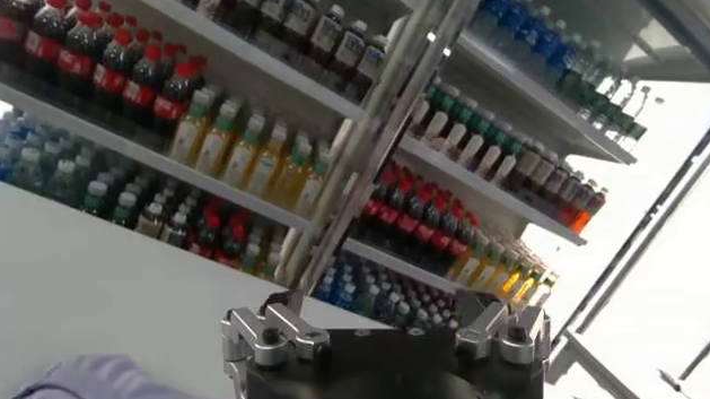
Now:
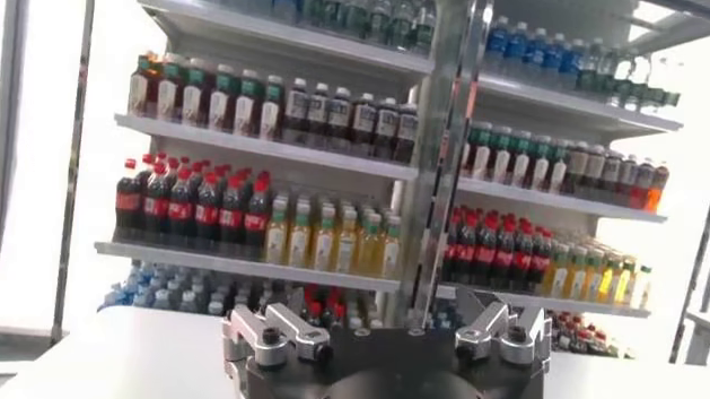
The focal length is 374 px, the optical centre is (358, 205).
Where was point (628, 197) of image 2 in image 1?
[561, 212]
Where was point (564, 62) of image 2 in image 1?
[555, 54]
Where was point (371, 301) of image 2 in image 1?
[281, 234]
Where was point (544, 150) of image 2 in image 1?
[501, 139]
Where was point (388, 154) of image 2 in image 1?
[340, 84]
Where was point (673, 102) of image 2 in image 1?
[637, 134]
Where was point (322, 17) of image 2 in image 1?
out of view
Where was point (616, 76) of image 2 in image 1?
[598, 89]
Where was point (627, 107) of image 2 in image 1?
[594, 124]
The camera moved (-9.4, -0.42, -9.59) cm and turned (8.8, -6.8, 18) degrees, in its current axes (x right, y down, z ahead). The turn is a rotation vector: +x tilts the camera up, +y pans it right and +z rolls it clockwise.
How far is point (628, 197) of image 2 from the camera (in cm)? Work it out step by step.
In image 1: (561, 212)
Lens distortion: small
With the camera's turn undone = (561, 212) rotated by (-8.8, 6.8, -18) degrees = (623, 196)
Shift in x = 623 − 628 = -5 px, too small to triangulate
Depth by eye ≈ 135.1 cm
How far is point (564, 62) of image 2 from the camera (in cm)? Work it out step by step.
In image 1: (555, 54)
Lens distortion: small
With the camera's turn undone = (555, 54) rotated by (-8.8, 6.8, -18) degrees = (551, 50)
Shift in x = 551 − 564 = -13 px
Pixels from centre = 551 − 358 = 193 px
Depth = (focal length × move right − pixels from centre × move ahead) ÷ shift = (374 × (-9.4) − 193 × (-9.59)) ÷ (-13) = (-3515.6 − (-1850.87)) ÷ (-13) = -1664.73 ÷ (-13) = 128.1 cm
